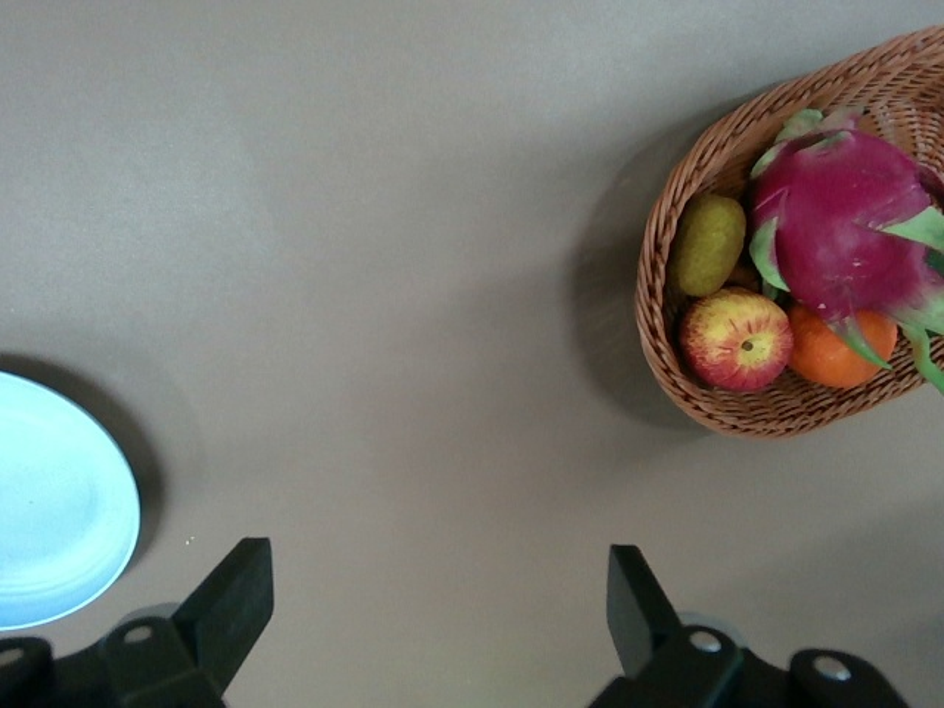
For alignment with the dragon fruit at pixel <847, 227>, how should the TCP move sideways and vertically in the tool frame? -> 9.0 inches to the right; 4.9 inches up
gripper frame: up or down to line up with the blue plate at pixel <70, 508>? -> Down
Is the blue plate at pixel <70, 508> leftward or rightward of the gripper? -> Left
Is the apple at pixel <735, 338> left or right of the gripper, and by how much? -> 7.1 inches to the right
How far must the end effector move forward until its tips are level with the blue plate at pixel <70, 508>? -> 9.4 inches
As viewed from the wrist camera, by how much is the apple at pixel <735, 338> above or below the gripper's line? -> 2.3 inches up
